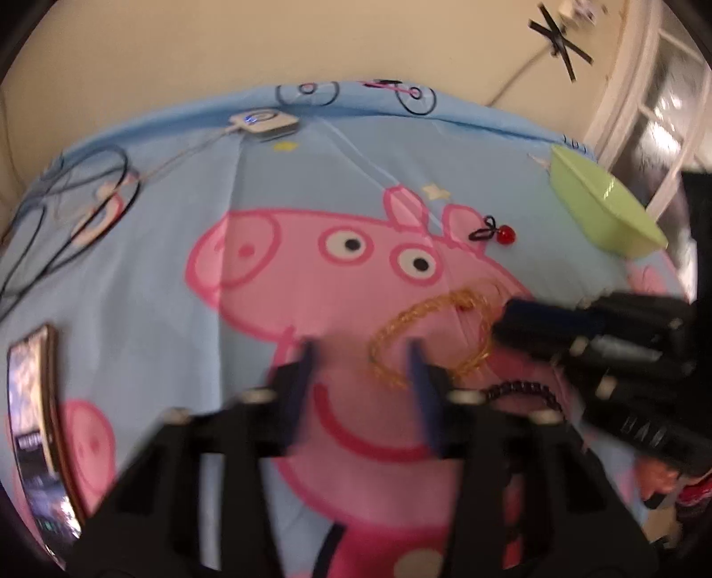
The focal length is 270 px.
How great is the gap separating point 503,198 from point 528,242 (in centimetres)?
6.2

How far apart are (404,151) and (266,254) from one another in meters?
0.190

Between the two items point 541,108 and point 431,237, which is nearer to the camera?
point 431,237

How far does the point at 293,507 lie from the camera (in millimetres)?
79

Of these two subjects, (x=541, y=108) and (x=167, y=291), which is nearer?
(x=167, y=291)

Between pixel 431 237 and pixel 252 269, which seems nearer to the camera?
pixel 252 269

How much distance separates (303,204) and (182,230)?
0.294 feet

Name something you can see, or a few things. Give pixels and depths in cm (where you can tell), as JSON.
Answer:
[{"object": "blue cloth", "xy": [177, 248], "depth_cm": 15.0}, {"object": "gold chain necklace", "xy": [426, 311]}, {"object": "phone", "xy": [35, 427]}, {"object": "red bead", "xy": [507, 235], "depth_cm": 18.5}, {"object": "green tray", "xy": [605, 208]}, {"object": "white hub", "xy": [264, 122], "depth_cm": 26.1}]

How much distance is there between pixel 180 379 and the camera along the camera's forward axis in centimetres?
10.3

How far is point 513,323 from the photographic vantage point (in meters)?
0.118

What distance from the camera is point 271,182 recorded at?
20.1cm

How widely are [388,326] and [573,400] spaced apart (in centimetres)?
12.7

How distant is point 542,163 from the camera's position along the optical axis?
0.338 meters

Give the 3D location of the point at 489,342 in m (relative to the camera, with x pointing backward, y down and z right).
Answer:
(-0.136, 0.033, 0.071)

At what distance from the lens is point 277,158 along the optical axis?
0.226 meters

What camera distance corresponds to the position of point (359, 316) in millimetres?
138

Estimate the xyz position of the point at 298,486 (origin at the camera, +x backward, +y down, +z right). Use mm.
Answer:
(-86, 82, -24)

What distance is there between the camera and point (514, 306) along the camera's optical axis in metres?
0.129
